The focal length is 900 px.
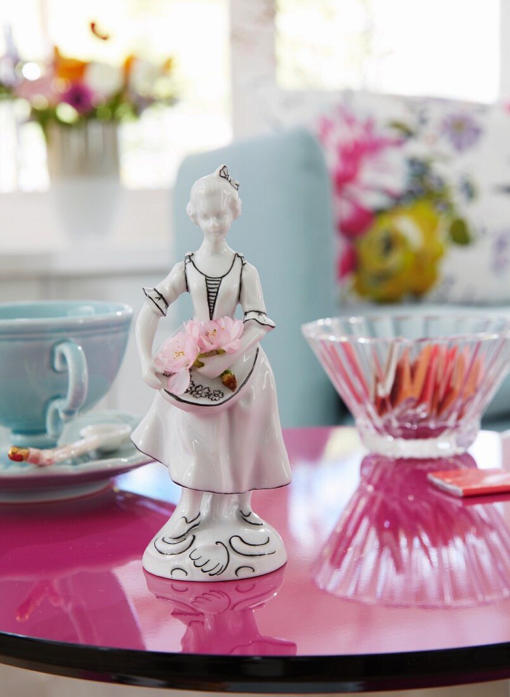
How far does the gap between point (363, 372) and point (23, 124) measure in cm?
155

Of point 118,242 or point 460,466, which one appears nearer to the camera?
point 460,466

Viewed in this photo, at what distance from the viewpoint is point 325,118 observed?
186 centimetres

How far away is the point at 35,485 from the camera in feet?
2.10

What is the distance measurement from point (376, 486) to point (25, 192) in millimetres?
1984

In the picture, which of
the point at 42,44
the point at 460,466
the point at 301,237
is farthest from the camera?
the point at 42,44

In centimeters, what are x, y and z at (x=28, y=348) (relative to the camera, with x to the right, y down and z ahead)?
(-16, 0, 64)

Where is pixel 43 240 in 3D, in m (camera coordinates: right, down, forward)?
(-0.58, -0.30, 2.46)

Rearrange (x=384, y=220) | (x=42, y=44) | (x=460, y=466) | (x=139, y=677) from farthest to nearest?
(x=42, y=44)
(x=384, y=220)
(x=460, y=466)
(x=139, y=677)

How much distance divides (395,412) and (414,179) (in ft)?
3.78

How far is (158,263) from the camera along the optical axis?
2268mm

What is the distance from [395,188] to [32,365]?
1.33m

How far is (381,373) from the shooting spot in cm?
85

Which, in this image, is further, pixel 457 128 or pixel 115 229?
pixel 115 229

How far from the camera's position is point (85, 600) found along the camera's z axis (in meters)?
0.46

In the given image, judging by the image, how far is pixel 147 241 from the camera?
2.52m

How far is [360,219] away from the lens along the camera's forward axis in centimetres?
180

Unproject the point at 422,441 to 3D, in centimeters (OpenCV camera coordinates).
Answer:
(15, 8, 80)

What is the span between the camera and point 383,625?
1.38 ft

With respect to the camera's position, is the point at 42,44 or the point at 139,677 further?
the point at 42,44

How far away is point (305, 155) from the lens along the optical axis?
1.50 metres

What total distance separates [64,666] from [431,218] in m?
1.59

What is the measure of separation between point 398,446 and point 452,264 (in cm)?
115
